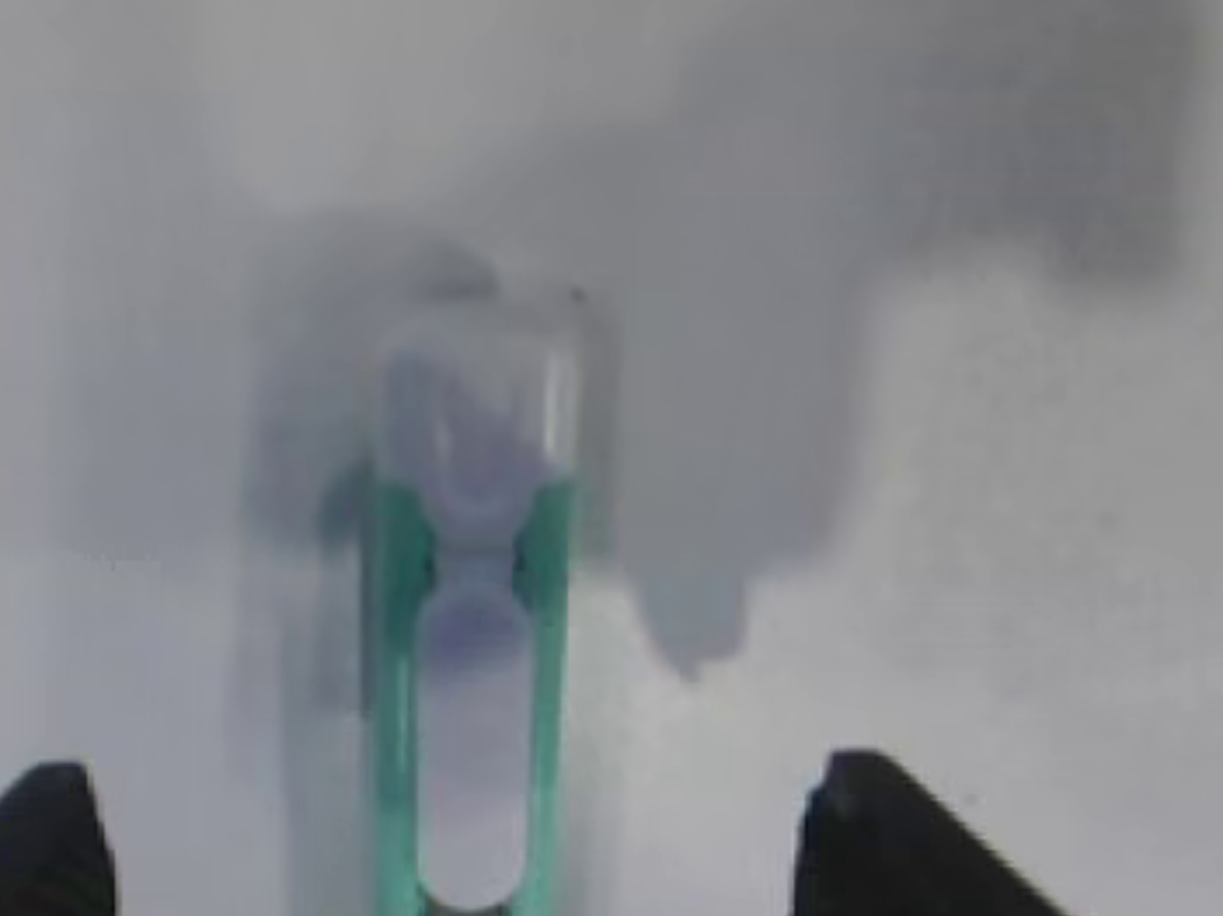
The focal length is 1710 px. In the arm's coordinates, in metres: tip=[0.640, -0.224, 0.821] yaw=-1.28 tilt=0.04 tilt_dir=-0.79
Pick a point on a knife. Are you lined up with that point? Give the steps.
Knife: pixel (465, 830)
Going straight down, the gripper lands at: (438, 712)
Error right in the image ≈ 0.002 m
Error up in the image ≈ -0.010 m
Image right, in the arm's axes = (cos(yaw), sin(yaw)) = (cos(-1.28), sin(-1.28)) = (0.287, -0.958)
Image up, in the arm's axes = (-sin(yaw), cos(yaw)) = (0.958, 0.287)
Move = error right × image right + error up × image up = 0.002 × (0.287, -0.958) + (-0.010) × (0.958, 0.287) = (-0.009, -0.005) m
Target = tip + move = (0.640, -0.224) + (-0.009, -0.005) = (0.631, -0.229) m
Distance to move = √((-0.009)² + (-0.005)²) = 0.010 m
Lined up (within 0.02 m)? 0.010 < 0.02, so yes
